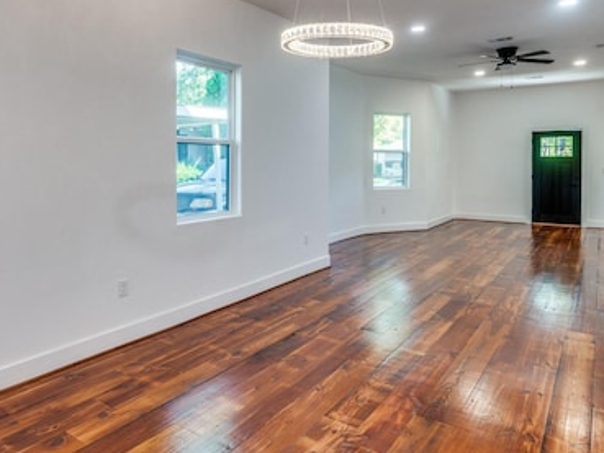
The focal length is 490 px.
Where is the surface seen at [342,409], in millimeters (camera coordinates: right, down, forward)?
(195, 946, 2686)

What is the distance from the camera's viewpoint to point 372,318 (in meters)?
4.19

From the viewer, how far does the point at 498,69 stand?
798 cm

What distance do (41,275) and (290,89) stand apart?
125 inches

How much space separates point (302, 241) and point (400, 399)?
283cm

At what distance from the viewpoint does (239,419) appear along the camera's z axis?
2.52 m

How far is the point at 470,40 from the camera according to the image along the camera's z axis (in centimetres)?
620

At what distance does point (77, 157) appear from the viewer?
9.69 feet

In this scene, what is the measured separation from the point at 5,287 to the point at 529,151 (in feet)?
33.3

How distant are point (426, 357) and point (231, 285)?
1.80 metres

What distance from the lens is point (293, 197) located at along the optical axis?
5243 mm

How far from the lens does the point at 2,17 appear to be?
97.0 inches

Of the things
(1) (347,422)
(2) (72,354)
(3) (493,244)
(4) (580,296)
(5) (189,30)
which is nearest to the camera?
(1) (347,422)

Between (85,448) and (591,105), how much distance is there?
10.6 meters

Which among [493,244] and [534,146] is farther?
[534,146]

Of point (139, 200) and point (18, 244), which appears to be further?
point (139, 200)

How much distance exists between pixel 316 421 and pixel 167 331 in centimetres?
159

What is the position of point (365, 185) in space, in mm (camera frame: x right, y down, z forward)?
(1086, -750, 8792)

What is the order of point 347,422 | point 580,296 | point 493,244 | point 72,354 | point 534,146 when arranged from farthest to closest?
point 534,146, point 493,244, point 580,296, point 72,354, point 347,422

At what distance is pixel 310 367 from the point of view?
318cm

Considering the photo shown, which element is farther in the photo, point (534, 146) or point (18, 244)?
point (534, 146)

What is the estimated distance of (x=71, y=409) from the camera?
2.52 meters

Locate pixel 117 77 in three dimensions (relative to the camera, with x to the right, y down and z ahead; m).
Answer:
(-1.28, -1.03, 3.17)
